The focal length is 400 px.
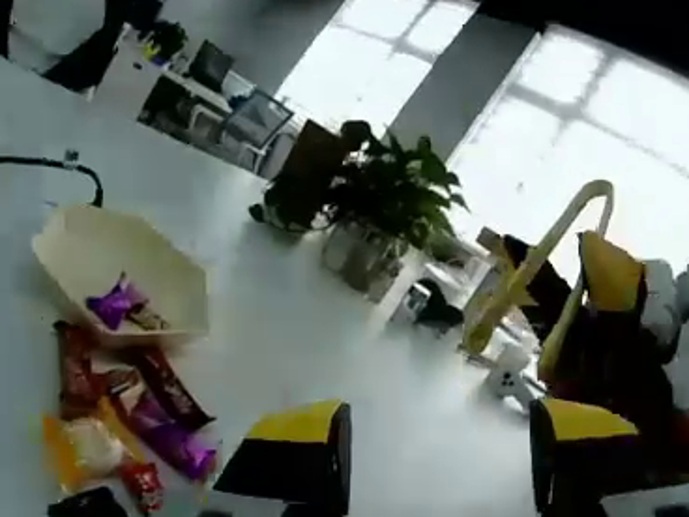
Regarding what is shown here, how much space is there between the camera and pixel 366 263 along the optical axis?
871mm

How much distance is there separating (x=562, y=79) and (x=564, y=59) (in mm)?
188

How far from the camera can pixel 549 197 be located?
2.18 meters

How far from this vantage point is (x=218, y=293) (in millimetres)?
502

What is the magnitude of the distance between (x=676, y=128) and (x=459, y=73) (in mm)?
1637

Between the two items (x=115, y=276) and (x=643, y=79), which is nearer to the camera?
(x=115, y=276)

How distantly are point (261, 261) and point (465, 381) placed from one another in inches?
17.73

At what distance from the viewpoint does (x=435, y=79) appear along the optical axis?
108.24 inches

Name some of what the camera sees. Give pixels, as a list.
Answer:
- container (118, 266)

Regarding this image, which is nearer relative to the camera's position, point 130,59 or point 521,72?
point 130,59

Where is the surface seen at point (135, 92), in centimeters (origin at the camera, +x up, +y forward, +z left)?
(105.0, 225.0, 149.9)

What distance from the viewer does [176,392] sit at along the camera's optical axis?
0.954 feet

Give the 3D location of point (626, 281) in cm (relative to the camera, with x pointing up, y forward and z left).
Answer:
(-1.4, 15.3, -13.3)

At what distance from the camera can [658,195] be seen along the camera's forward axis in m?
1.75

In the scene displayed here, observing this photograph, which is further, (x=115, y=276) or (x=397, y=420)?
(x=397, y=420)

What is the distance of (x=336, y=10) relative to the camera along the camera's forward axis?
372.4cm

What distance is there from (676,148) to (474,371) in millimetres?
2125

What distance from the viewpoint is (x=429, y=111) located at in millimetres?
2724
